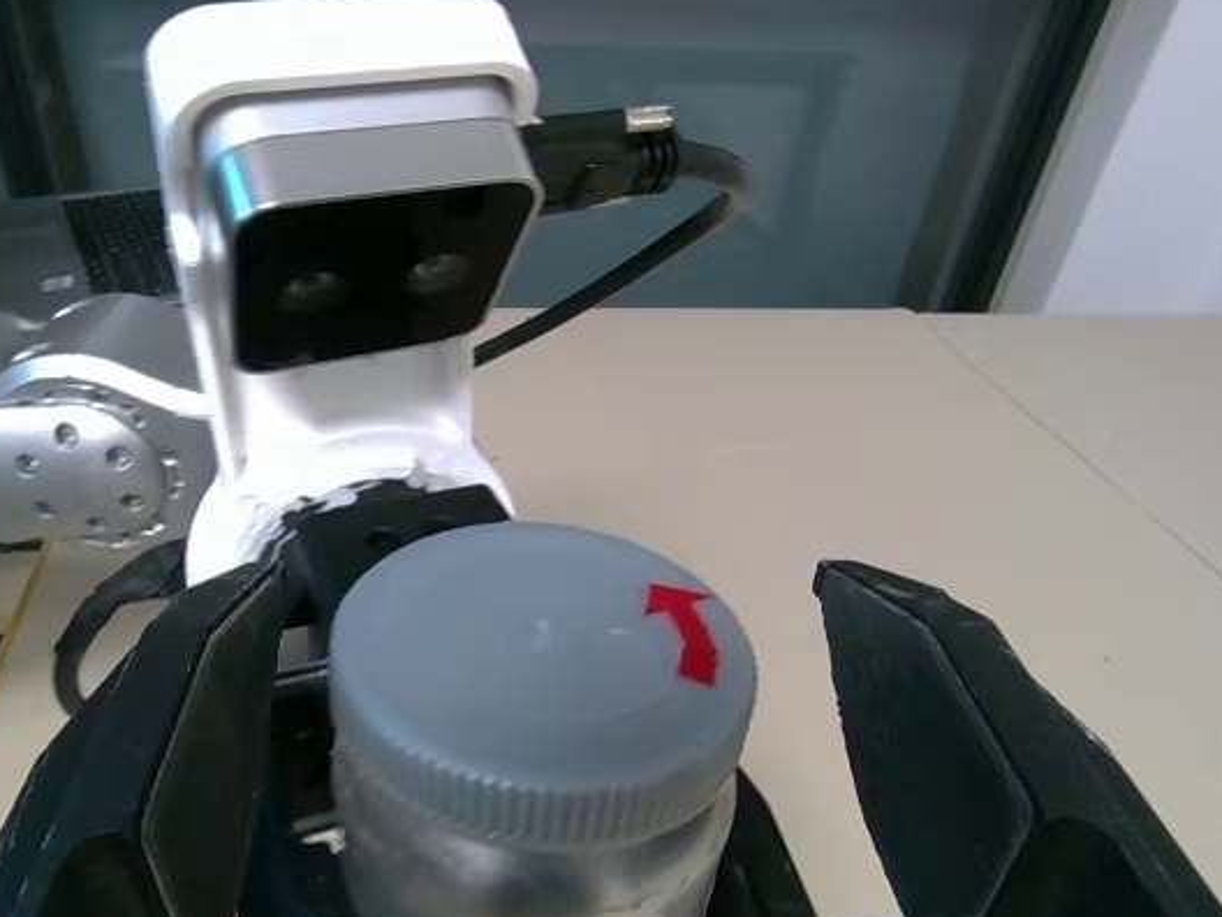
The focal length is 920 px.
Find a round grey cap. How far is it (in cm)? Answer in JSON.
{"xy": [542, 681], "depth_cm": 10.7}
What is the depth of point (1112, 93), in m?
1.23
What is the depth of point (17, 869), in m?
0.07
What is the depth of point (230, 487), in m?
0.18
